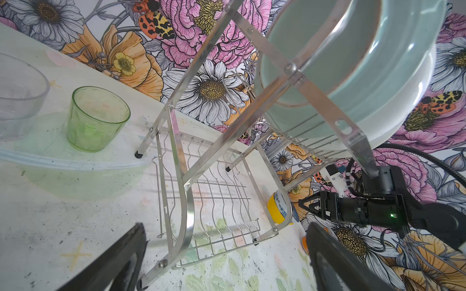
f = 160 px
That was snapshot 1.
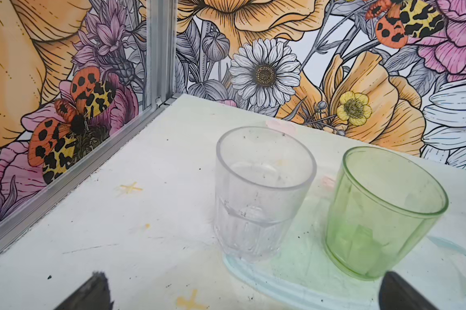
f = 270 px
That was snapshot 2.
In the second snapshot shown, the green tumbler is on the right.
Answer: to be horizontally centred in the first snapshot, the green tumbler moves right.
